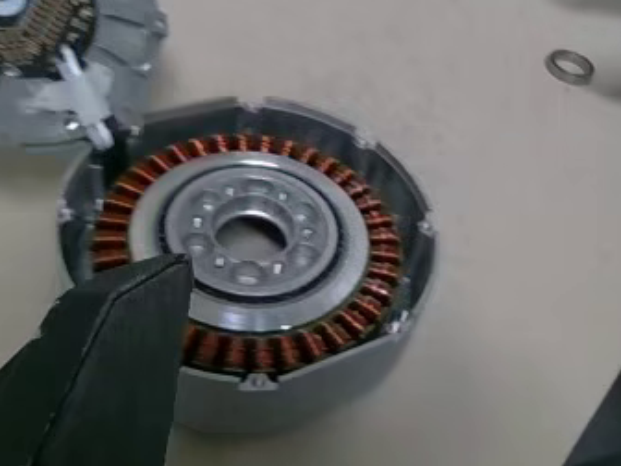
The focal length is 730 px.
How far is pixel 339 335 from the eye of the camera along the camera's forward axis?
0.539ft

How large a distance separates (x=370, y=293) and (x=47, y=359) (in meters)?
0.110

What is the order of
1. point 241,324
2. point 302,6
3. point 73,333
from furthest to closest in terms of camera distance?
point 302,6
point 241,324
point 73,333

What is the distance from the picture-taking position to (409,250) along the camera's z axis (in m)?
0.184

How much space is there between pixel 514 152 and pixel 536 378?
0.282ft

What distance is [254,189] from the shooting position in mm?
186

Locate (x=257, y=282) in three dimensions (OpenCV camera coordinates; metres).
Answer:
(-0.012, 0.011, 0.167)

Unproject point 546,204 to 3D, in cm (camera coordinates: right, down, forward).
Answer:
(7.6, -0.9, 23.0)

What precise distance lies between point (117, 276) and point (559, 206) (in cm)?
17.5

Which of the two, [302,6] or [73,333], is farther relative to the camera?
[302,6]

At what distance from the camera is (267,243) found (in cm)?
18.0

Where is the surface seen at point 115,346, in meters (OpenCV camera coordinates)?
(-0.020, 0.012, 0.078)

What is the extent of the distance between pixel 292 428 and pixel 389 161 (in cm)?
7.3

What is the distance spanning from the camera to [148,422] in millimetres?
88

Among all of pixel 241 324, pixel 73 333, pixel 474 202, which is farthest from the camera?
pixel 474 202

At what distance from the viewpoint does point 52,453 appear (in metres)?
0.063

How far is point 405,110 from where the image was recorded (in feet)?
0.811

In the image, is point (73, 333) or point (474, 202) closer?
point (73, 333)

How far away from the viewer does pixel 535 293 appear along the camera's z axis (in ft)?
0.675

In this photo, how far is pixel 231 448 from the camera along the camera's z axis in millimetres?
163

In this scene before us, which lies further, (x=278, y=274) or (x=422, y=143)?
(x=422, y=143)

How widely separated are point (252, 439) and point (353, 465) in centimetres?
2.3

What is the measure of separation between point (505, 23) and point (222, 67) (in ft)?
0.413
